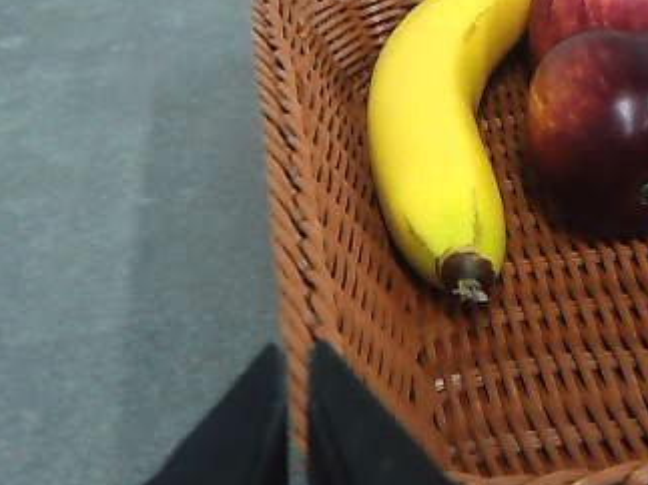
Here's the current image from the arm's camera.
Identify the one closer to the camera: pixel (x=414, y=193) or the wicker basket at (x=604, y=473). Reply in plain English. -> Looking at pixel (x=414, y=193) and the wicker basket at (x=604, y=473), what sits nearer the lens is the wicker basket at (x=604, y=473).
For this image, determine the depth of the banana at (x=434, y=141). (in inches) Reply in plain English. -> The z-distance from the camera to the banana at (x=434, y=141) is 11.2 in.
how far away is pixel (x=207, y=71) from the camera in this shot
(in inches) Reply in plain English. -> The photo places pixel (x=207, y=71) at a depth of 17.7 in.
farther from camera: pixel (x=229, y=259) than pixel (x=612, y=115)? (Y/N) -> Y
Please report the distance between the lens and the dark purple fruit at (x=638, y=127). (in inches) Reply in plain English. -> The estimated depth of the dark purple fruit at (x=638, y=127) from the camera is 10.6 in.
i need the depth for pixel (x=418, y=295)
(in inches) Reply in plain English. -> The estimated depth of pixel (x=418, y=295) from the camera is 11.4 in.
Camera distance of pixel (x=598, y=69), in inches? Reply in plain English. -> From where the picture was taken, pixel (x=598, y=69) is about 10.9 in away.
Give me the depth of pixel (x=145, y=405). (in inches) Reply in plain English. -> Measured from the camera, pixel (x=145, y=405) is 11.2 in away.
